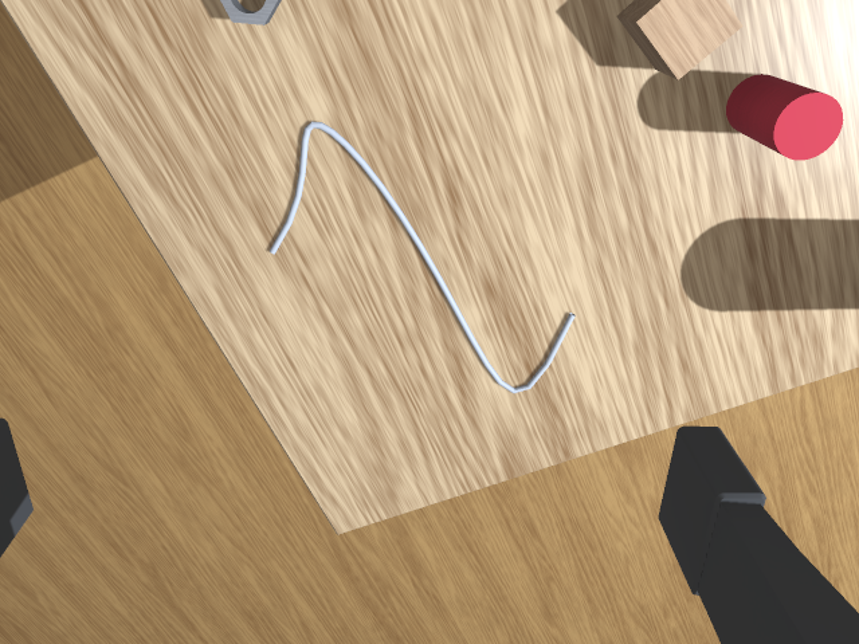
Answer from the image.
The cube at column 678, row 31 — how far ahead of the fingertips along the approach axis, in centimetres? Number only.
24.5
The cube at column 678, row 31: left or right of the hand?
right
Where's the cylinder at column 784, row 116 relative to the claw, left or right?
right
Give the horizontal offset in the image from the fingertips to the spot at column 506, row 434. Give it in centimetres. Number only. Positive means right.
7.4
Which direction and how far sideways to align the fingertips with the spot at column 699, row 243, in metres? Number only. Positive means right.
0.172
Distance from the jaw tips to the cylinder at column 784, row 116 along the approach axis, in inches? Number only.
8.9
